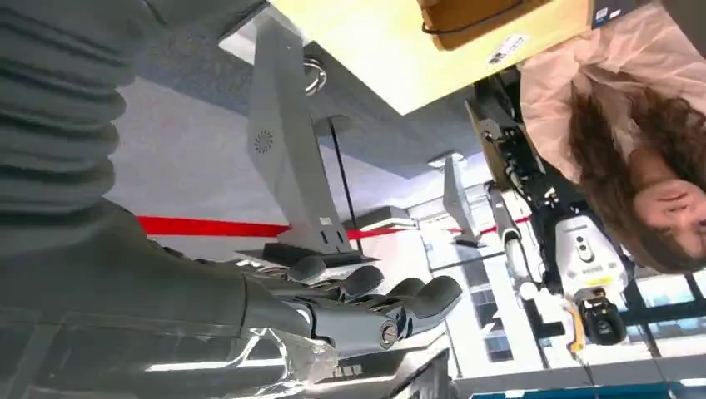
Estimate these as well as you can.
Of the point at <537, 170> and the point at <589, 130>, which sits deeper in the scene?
The point at <537, 170>
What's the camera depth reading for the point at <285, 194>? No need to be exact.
127cm
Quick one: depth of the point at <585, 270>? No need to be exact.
165cm
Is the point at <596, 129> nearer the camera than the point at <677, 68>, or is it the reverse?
The point at <677, 68>
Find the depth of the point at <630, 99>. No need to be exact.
89cm
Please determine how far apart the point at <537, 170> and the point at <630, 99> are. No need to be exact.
103cm
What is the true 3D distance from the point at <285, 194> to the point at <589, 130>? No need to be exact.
95cm
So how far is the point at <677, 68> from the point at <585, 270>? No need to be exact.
111cm
